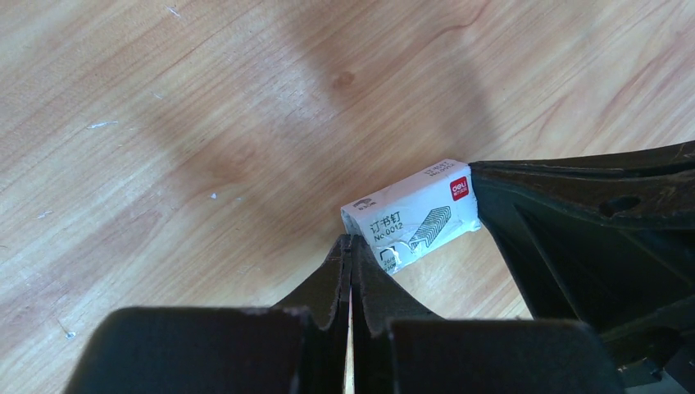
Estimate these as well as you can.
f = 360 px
- Okay, how far behind point (84, 294) does point (495, 153) sit? In inches, please.
- around 1.9 inches
- Okay, how far behind point (204, 121) does point (464, 156) sit? In inches, please.
- around 1.7 inches
- Okay, how far behind point (36, 204) does point (549, 17) sit? In inches, please.
- around 2.0 inches
- How far into the scene is point (433, 107), counting from the camera? In inches, please.
- around 5.9 inches
